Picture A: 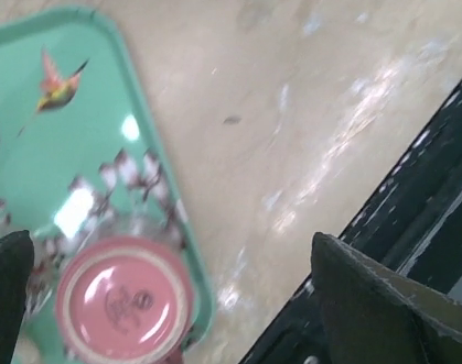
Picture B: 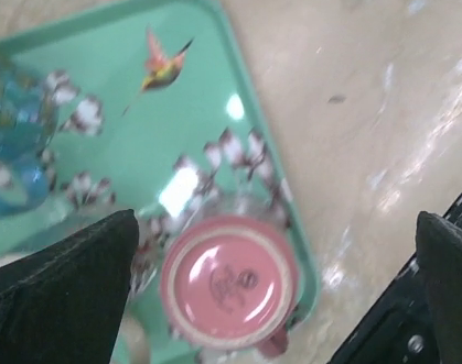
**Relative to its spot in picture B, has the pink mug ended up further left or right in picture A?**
left

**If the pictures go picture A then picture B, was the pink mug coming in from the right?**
no

